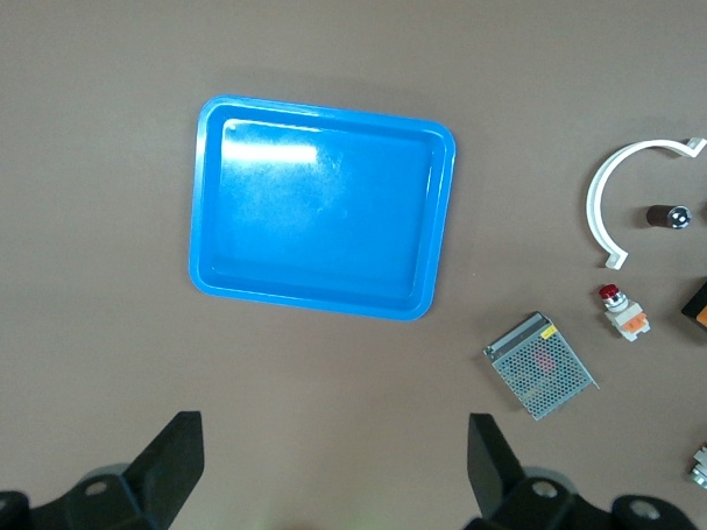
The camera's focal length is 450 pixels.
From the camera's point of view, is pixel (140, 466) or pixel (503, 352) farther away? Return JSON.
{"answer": "pixel (503, 352)"}
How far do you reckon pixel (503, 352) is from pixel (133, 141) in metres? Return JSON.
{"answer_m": 0.582}
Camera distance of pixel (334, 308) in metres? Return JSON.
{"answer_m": 0.621}
